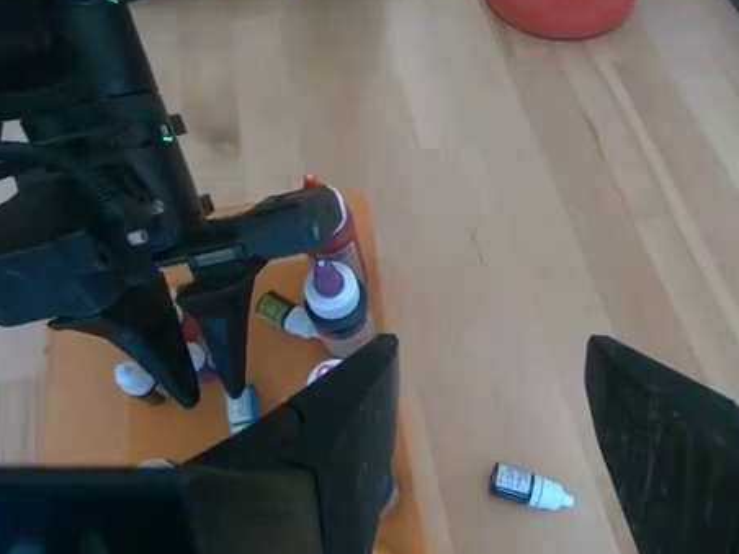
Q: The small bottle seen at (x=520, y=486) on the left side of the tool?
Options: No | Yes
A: No
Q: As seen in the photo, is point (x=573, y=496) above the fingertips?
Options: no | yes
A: no
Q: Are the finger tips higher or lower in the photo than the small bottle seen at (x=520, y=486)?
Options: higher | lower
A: higher
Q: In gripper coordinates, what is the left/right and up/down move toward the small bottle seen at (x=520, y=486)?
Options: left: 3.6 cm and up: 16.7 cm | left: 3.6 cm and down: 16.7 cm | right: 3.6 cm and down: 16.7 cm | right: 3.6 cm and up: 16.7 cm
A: right: 3.6 cm and down: 16.7 cm
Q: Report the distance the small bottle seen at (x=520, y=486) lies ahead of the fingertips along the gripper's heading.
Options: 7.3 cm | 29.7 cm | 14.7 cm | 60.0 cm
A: 14.7 cm
